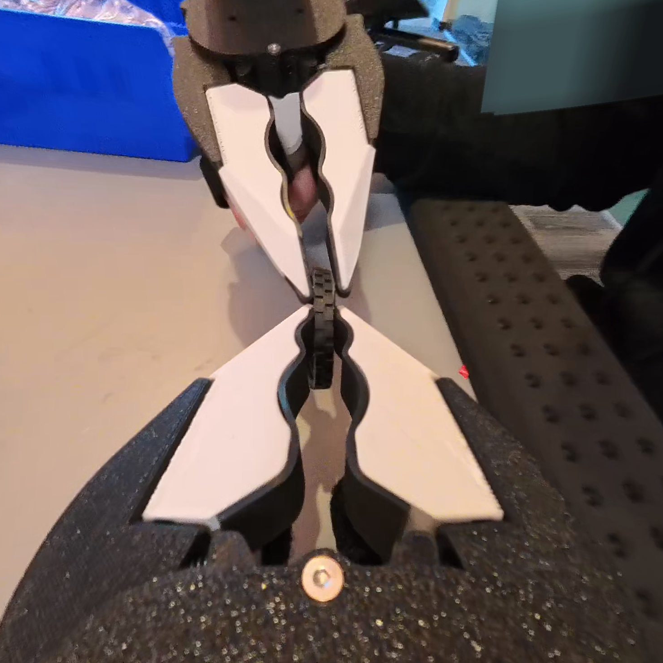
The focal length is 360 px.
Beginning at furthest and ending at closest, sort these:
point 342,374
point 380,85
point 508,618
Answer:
point 380,85, point 342,374, point 508,618

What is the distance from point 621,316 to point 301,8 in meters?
0.282

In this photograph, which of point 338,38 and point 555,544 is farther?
point 338,38

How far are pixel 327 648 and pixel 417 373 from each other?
6.5cm

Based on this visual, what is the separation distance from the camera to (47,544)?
59 mm

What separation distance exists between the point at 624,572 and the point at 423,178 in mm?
297

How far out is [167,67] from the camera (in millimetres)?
282

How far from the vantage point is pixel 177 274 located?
10.38 inches

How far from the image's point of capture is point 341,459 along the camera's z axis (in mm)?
193

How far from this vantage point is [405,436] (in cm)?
7.7

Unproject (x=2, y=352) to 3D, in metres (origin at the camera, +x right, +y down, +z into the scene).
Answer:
(-0.192, 0.013, 0.211)

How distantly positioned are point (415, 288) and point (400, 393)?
20.4 centimetres

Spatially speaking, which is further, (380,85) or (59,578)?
(380,85)

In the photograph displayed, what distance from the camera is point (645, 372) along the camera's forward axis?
0.238 meters

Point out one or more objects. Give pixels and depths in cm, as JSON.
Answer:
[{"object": "grey counter", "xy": [93, 288], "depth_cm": 24.7}]

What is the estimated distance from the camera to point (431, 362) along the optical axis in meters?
0.240

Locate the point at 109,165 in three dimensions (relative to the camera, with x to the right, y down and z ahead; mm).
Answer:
(-202, -150, 337)

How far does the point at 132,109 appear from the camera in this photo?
308 millimetres
